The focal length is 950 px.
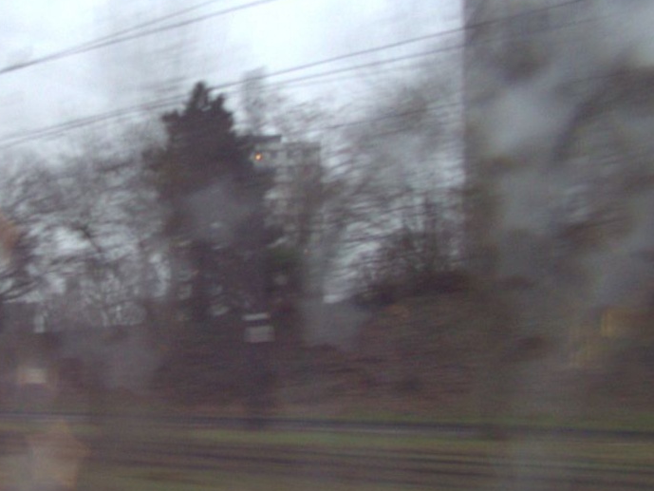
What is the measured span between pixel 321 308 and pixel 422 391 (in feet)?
33.9

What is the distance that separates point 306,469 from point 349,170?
1968 cm

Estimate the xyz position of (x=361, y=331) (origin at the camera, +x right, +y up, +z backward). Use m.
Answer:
(1.28, -3.41, -39.91)

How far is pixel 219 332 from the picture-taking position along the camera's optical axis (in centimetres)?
4236

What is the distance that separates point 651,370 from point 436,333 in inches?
313

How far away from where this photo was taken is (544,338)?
36.3 meters

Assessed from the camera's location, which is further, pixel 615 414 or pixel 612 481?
pixel 615 414

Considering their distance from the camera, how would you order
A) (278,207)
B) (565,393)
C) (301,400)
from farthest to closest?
(278,207) → (301,400) → (565,393)

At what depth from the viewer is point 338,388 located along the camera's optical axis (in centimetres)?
3534

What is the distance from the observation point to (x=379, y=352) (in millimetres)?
37830

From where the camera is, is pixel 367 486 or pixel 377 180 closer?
pixel 367 486

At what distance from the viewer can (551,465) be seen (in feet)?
48.9

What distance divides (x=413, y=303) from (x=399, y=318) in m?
0.85

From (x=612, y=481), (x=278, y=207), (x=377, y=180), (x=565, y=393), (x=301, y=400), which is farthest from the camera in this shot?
(x=278, y=207)

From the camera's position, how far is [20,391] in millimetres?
41314

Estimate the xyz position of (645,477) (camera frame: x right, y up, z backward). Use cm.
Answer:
(404, -297, -1347)

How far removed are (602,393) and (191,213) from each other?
609 inches

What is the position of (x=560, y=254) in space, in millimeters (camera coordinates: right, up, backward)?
(7268, -421, -33675)

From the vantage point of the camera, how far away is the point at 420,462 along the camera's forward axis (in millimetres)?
15186

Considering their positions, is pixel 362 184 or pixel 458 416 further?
pixel 362 184

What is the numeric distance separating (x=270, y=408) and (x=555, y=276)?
1345cm

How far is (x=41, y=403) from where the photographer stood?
129ft

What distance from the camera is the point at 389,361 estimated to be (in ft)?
121
